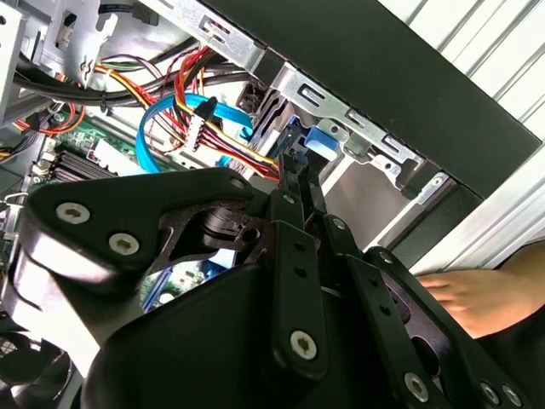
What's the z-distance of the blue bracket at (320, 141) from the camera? It's about 16.2 centimetres away.
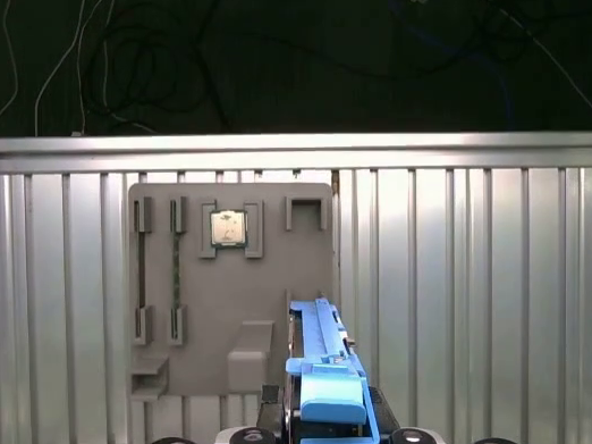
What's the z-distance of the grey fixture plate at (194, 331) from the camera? It's about 45.8 centimetres away.
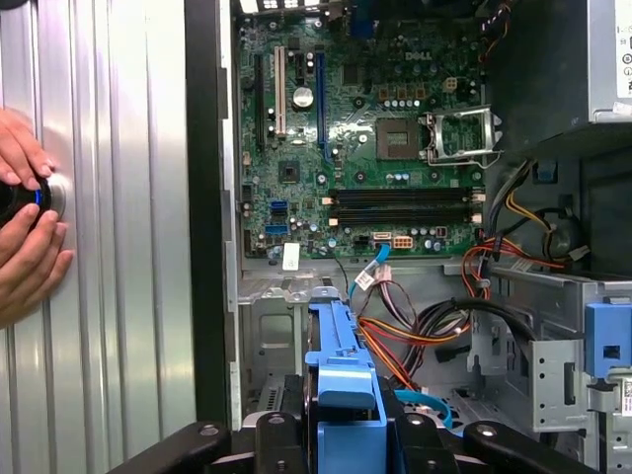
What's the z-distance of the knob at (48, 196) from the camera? It's about 39.1 centimetres away.
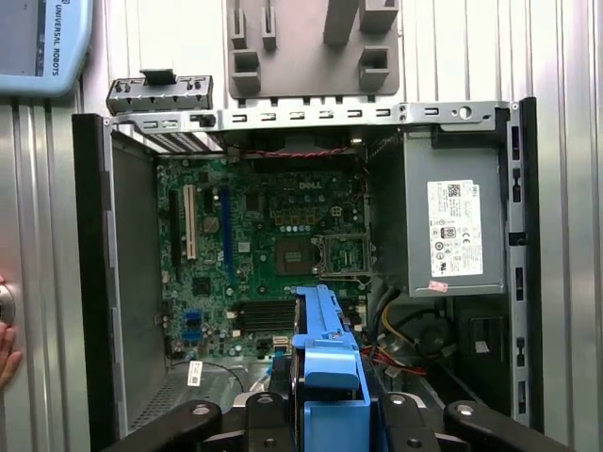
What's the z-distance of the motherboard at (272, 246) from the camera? It's about 44.0 centimetres away.
